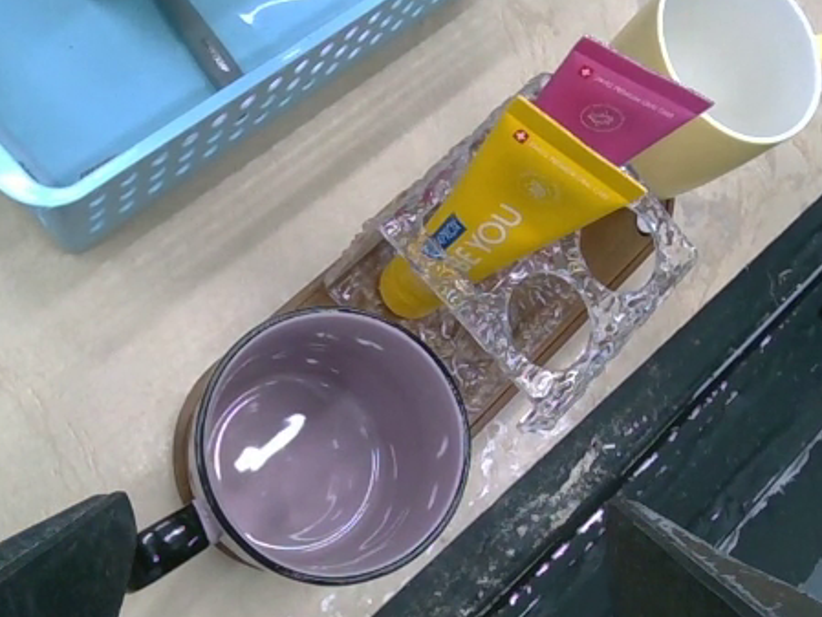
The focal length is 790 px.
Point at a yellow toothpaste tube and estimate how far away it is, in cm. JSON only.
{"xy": [539, 187], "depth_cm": 23.9}
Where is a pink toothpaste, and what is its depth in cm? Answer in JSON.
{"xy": [614, 103], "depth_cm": 24.4}
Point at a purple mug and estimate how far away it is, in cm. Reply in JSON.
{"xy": [328, 438], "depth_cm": 32.9}
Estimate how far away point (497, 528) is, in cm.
38.9
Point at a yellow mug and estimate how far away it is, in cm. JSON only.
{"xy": [722, 35], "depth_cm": 34.9}
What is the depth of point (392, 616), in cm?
36.6
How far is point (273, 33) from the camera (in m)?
0.390
